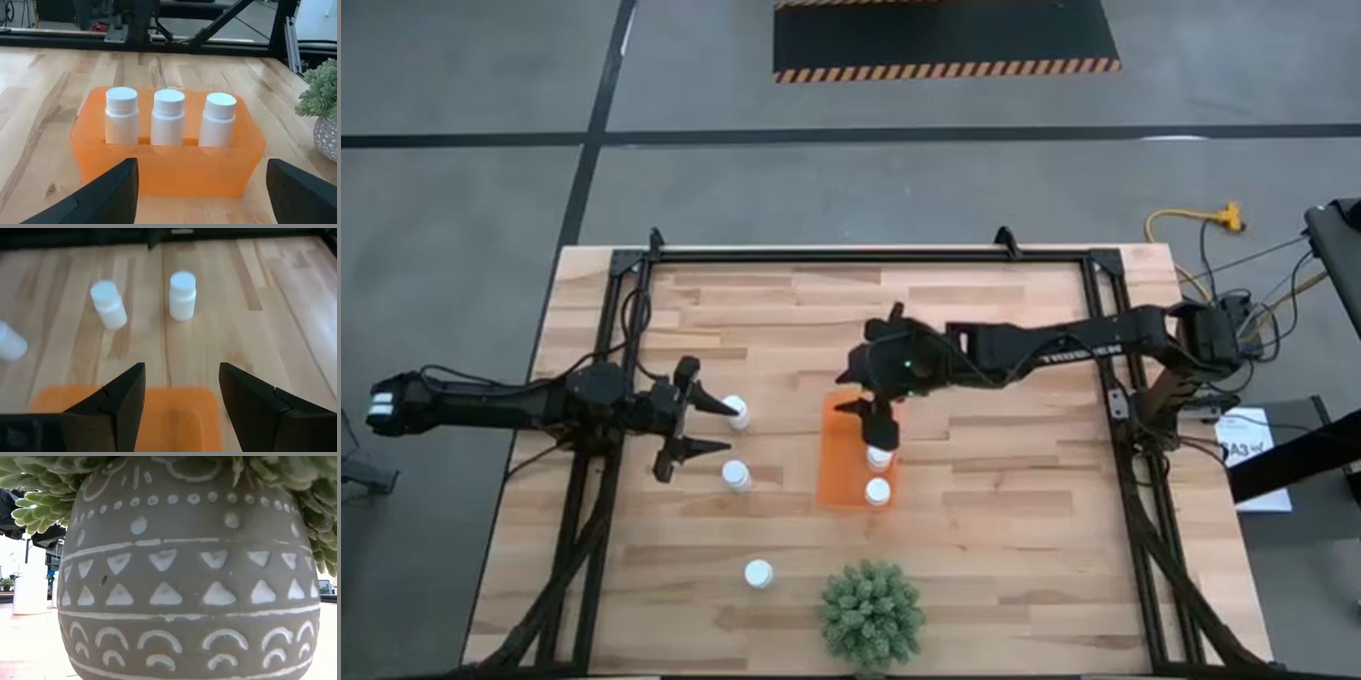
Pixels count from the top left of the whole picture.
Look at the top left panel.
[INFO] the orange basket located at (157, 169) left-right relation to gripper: left
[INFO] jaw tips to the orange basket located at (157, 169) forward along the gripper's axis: 15 cm
